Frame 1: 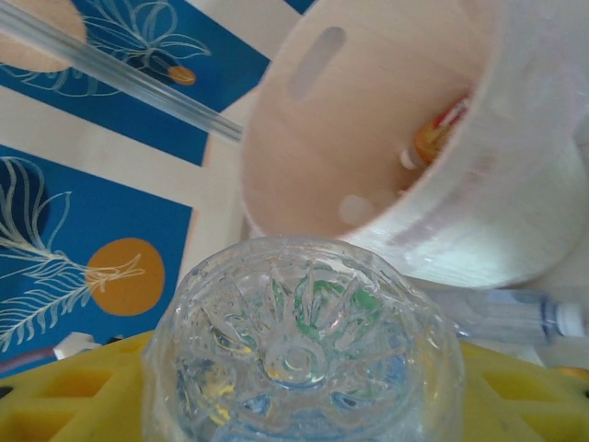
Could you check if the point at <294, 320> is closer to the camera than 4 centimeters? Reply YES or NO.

NO

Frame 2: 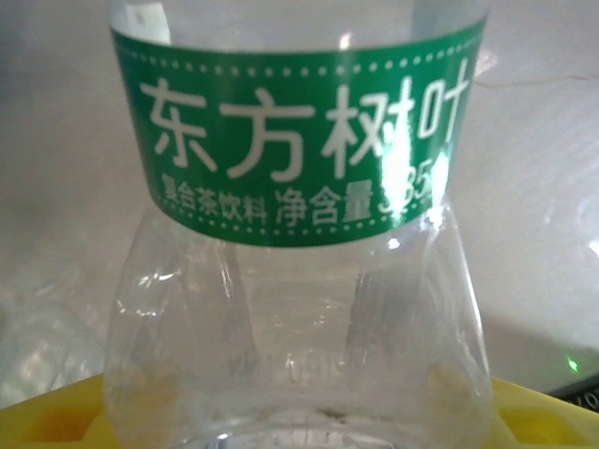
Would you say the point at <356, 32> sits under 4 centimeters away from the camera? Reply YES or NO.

NO

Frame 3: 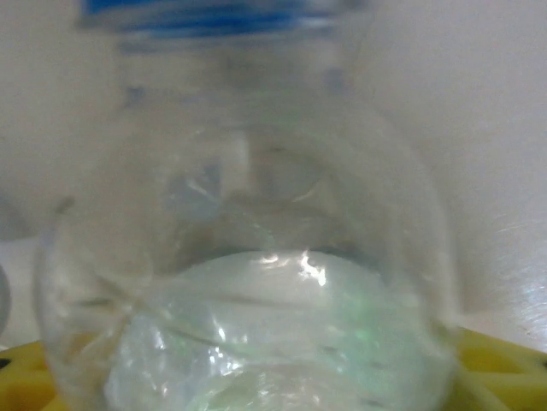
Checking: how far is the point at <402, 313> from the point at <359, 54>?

Somewhere around 6.3 centimeters.

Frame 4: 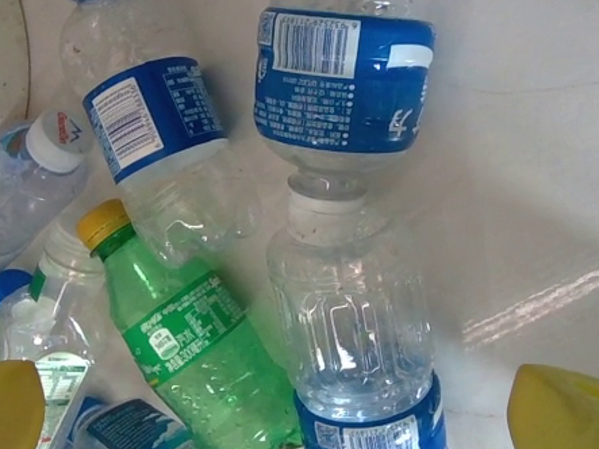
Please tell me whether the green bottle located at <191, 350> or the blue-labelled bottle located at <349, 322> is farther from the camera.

The green bottle is the more distant one.

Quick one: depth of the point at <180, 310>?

The depth is 25.4 centimeters.

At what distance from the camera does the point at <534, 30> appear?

Depth: 19.9 centimeters.

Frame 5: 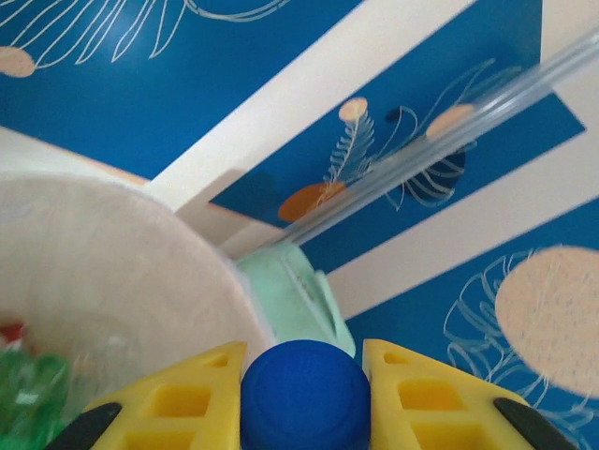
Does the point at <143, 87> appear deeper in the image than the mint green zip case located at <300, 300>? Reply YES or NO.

NO

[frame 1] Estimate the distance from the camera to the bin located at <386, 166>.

Around 48.2 centimeters.

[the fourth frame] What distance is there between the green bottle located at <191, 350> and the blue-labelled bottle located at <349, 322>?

Best guess: 8.6 centimeters.

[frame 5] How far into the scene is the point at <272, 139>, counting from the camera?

The camera is 59.8 centimeters from the point at <272, 139>.

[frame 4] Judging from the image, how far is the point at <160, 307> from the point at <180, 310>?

The distance is about 1.0 centimeters.

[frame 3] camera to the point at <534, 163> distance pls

6.9 centimeters.

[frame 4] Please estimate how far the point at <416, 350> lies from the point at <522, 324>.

It comes to 5.3 centimeters.

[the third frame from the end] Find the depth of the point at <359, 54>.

Around 6.2 centimeters.

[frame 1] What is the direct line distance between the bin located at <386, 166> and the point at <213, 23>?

approx 42.6 centimeters

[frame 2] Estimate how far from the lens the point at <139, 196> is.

Roughly 11.0 centimeters from the viewpoint.

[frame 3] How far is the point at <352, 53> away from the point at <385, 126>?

approx 1.6 centimeters

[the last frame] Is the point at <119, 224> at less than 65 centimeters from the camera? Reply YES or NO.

YES

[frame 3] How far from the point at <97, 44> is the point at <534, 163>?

About 9.2 centimeters, straight-line.

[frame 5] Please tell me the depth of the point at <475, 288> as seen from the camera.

It's roughly 68.5 centimeters from the lens.

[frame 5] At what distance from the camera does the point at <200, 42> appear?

It's about 41.1 centimeters away.

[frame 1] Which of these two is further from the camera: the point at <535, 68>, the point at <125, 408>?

The more distant is the point at <535, 68>.

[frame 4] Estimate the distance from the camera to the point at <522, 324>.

Maybe 23.7 centimeters.

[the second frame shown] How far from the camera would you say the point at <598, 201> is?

11.5 centimeters.

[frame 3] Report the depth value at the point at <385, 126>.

Somewhere near 6.8 centimeters.

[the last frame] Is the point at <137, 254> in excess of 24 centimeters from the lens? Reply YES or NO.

YES

